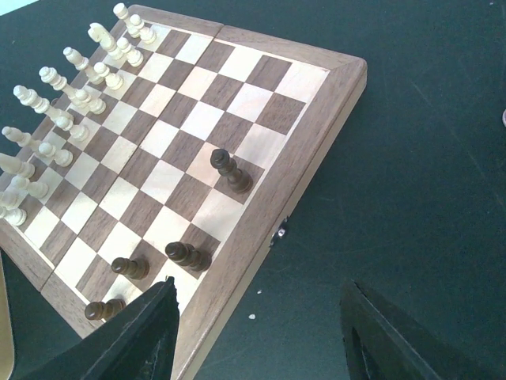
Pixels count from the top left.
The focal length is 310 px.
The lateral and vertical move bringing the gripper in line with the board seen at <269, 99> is 1.0 cm to the right and 2.9 cm up.
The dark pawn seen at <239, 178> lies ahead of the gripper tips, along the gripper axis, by 12.3 cm.
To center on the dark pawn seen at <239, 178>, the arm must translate left.
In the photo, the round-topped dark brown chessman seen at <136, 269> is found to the left of the gripper.
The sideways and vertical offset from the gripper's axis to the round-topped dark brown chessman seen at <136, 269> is 8.5 cm to the left and 7.4 cm down.
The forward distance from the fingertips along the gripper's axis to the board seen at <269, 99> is 18.4 cm.
